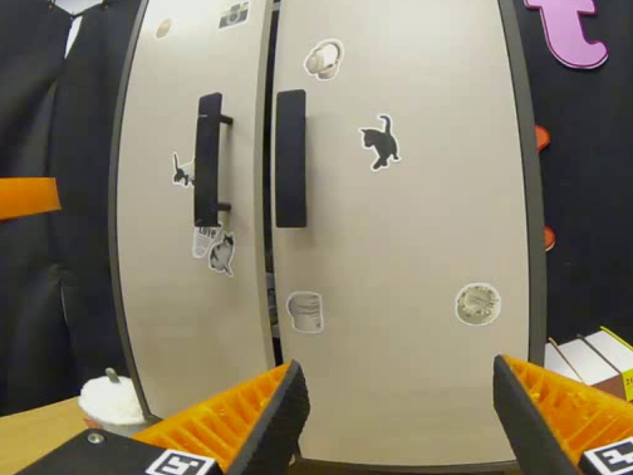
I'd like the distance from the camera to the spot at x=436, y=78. 13.8 in
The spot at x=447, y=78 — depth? 13.7 in
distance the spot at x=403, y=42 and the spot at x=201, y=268 13.4 in
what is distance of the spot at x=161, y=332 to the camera 17.4 in
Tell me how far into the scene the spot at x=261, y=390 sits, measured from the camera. 5.7 in
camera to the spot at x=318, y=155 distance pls 15.1 in
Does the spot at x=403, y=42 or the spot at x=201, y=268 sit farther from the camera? The spot at x=201, y=268
